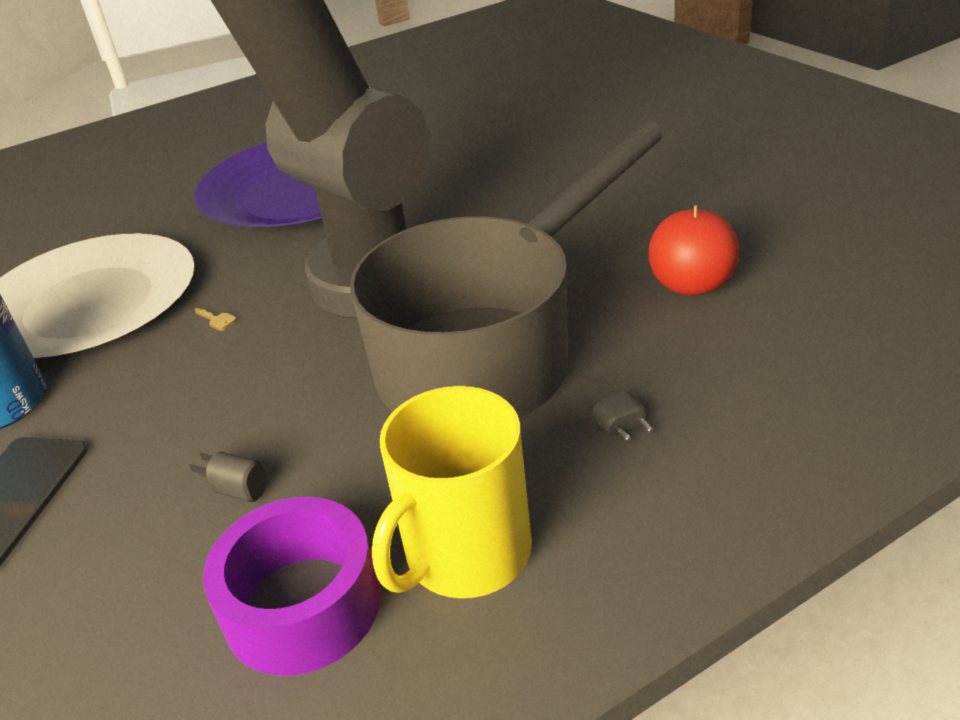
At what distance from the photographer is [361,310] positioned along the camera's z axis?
674 millimetres

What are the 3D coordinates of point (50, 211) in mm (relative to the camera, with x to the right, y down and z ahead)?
(-517, -179, 1084)

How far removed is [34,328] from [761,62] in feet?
3.155

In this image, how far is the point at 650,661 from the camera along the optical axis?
52.5cm

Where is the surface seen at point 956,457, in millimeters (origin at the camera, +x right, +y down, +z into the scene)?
(331, 68, 625)

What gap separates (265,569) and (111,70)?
5.566 ft

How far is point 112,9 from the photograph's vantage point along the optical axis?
6.250 feet

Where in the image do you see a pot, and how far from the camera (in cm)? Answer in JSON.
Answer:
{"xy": [478, 293], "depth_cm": 81.4}

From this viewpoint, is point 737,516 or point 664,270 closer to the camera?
point 737,516

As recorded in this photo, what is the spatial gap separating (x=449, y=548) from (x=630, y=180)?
57.7cm

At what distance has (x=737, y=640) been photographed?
55.2 centimetres

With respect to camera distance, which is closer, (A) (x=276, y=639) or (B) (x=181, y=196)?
(A) (x=276, y=639)

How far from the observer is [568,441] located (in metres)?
0.677

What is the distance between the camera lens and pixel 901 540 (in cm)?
137.3

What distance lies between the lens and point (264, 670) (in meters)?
0.543

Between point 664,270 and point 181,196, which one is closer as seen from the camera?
point 664,270

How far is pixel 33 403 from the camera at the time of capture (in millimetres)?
769

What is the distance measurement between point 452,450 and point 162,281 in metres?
0.450
